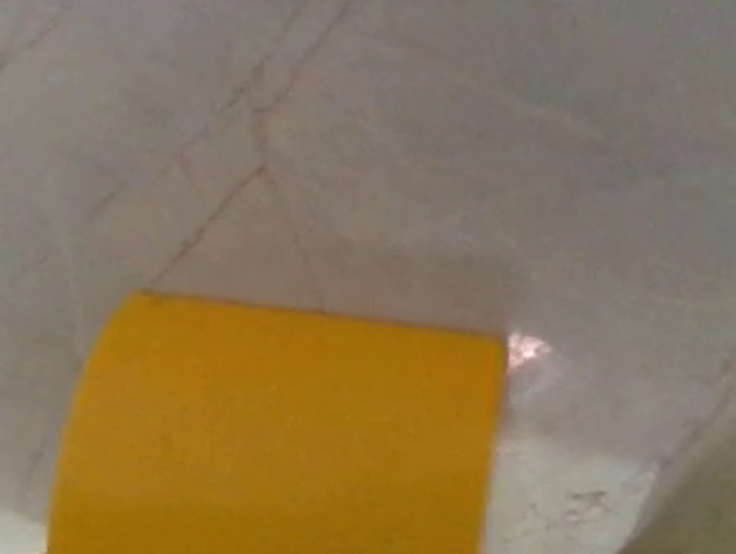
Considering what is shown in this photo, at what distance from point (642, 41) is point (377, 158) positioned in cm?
1.9

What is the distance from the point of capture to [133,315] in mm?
78

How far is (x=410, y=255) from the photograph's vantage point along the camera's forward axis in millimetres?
72

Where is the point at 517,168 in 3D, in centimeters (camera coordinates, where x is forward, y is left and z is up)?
(6.6, -1.0, 0.7)

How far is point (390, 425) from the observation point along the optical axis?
2.74 inches

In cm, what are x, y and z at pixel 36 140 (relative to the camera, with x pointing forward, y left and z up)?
(7.2, 2.5, 1.0)

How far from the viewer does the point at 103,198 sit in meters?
0.07

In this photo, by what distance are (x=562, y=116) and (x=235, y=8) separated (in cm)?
2.3

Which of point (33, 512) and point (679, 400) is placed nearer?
point (679, 400)

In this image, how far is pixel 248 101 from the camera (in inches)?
2.65

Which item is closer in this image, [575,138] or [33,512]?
[575,138]

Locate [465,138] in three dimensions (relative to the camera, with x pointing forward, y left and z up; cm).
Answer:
(6.6, -0.7, 0.9)

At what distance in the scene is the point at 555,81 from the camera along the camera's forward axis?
62 millimetres

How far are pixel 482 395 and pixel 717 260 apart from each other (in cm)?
1.9

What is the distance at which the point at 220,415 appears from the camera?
0.232 ft

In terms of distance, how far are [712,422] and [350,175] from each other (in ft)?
0.11

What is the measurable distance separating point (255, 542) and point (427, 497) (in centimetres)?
1.2

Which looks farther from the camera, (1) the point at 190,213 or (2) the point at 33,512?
(2) the point at 33,512

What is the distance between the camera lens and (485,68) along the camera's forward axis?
0.206 ft

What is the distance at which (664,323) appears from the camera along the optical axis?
7.1cm
